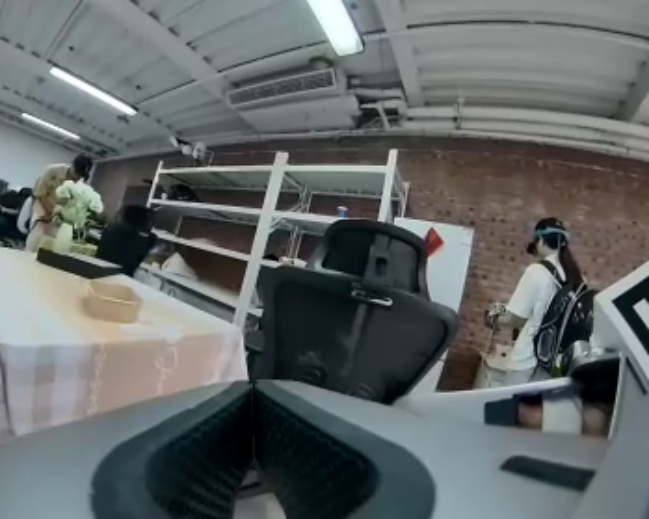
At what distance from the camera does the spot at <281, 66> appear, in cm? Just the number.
239.9
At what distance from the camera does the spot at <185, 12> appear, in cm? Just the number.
169.1
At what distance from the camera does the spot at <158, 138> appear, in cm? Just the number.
426.1
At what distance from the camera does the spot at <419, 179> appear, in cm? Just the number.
258.5
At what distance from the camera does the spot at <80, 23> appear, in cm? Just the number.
158.1
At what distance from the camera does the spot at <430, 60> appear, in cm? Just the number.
204.8
